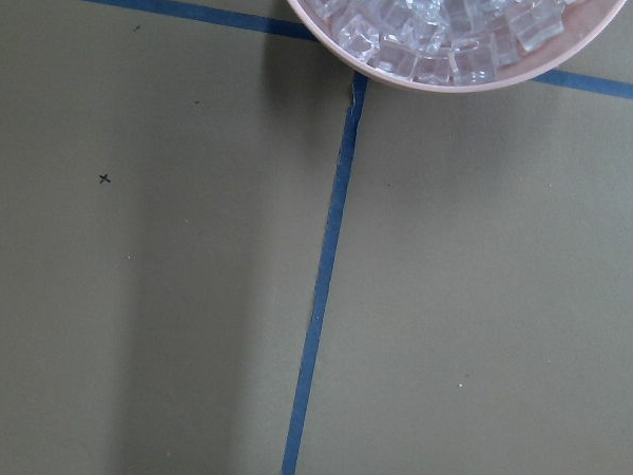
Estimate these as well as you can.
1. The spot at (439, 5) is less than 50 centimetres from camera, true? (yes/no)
Yes
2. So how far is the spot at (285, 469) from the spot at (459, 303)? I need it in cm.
17.8
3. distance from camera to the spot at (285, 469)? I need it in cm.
36.5
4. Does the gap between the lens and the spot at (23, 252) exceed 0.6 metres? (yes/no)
No
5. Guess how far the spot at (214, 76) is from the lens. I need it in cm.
34.3
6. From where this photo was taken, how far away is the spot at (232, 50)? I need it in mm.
341
